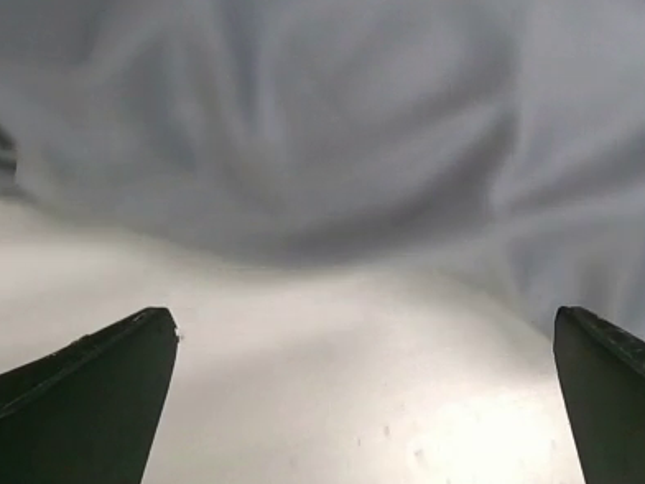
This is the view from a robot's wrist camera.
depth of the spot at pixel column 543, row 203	29.0 cm
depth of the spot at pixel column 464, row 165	28.3 cm
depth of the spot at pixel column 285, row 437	28.4 cm
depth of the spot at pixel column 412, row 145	27.9 cm
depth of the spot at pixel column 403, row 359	28.9 cm
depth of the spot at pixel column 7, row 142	26.2 cm
